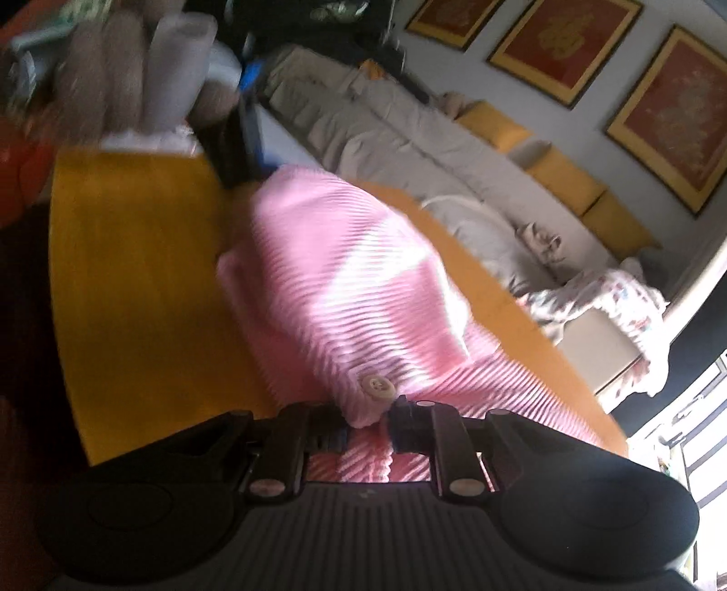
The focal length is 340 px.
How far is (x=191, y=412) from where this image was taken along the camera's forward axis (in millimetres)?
132

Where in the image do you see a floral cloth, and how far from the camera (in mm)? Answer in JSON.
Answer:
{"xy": [604, 296], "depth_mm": 725}

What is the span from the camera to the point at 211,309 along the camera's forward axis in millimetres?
179

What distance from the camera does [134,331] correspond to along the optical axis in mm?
140

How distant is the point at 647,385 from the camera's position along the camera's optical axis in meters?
0.70

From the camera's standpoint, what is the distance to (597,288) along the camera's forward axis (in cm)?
74.6

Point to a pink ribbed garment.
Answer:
[345, 282]

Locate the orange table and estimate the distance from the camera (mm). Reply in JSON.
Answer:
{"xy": [136, 282], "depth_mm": 159}

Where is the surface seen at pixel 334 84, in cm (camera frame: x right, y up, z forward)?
(-22.3, 156.5, 199.5)

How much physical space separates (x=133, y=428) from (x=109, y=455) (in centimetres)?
1.7

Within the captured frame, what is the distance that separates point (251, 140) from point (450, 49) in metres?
2.46

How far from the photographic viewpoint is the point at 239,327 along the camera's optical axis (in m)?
0.18

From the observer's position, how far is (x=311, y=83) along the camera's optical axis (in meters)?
1.77

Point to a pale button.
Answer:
[376, 387]

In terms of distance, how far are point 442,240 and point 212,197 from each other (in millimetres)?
336

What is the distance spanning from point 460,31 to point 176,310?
2.62 meters

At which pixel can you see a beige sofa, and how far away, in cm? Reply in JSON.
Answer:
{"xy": [409, 136], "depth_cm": 182.2}

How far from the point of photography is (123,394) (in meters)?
0.12

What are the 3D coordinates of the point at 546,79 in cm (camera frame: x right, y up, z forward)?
(105.1, 134.0, 143.7)

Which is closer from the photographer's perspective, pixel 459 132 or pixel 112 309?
pixel 112 309

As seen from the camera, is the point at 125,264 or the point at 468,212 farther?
the point at 468,212

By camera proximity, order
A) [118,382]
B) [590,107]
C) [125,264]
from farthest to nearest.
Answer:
1. [590,107]
2. [125,264]
3. [118,382]
